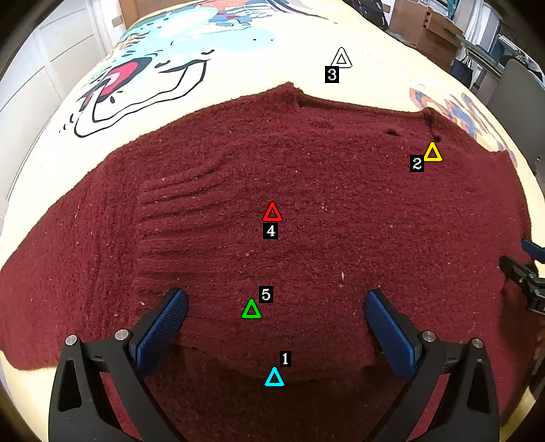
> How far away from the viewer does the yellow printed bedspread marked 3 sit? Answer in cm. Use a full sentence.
The yellow printed bedspread marked 3 sits 23.8 centimeters from the camera.
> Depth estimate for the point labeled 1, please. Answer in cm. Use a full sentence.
The image puts the point labeled 1 at a depth of 9.1 centimeters.
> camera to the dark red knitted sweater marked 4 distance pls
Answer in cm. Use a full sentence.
The distance from the camera to the dark red knitted sweater marked 4 comes out to 11.4 centimeters.
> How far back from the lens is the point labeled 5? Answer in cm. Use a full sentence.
From the lens, the point labeled 5 is about 10.1 centimeters away.
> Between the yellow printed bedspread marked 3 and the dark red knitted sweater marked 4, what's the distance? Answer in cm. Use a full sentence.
The segment joining the yellow printed bedspread marked 3 and the dark red knitted sweater marked 4 has a length of 31.3 centimeters.
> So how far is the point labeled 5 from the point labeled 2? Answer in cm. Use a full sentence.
In the real scene, the point labeled 5 and the point labeled 2 are separated by 17.4 centimeters, point to point.
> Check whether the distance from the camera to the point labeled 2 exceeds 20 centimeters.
no
